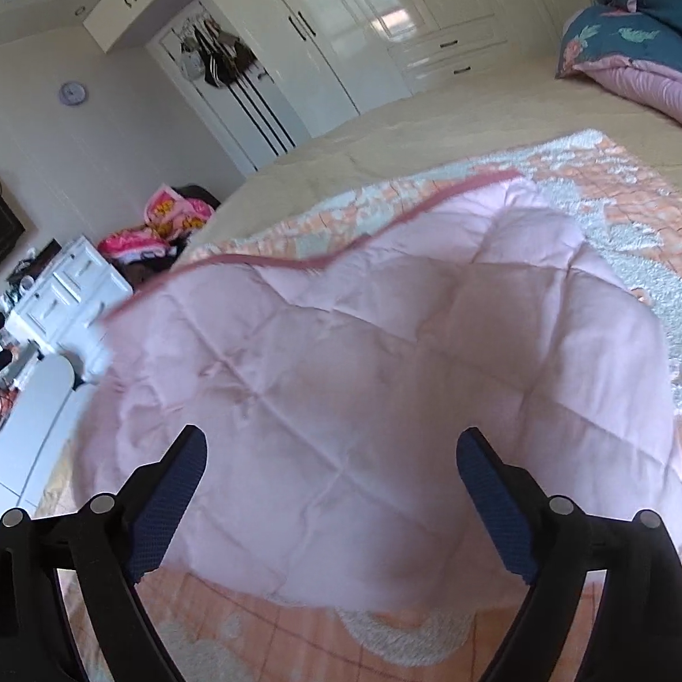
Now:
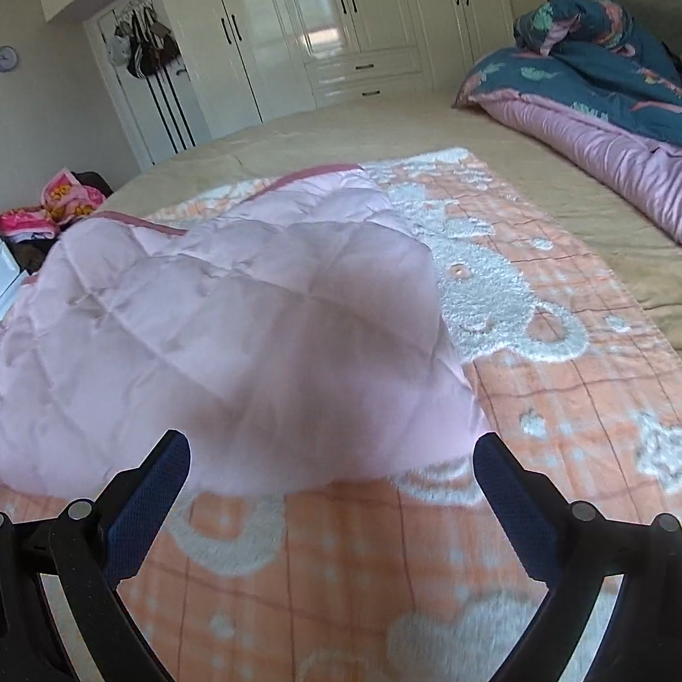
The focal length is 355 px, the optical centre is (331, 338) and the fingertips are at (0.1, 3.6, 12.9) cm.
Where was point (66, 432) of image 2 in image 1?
[222, 542]
